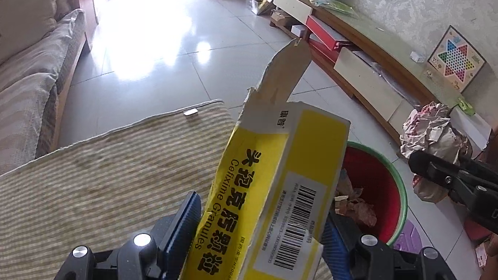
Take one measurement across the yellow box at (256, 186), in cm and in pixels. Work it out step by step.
Real size ≈ 5.3 cm
Endpoints: (216, 172), (327, 212)
Apparent size = sqrt((327 - 216)^2 + (212 - 172)^2) = 118 px
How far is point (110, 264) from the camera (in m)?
0.062
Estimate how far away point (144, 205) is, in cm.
27.7
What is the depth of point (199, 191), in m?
0.305
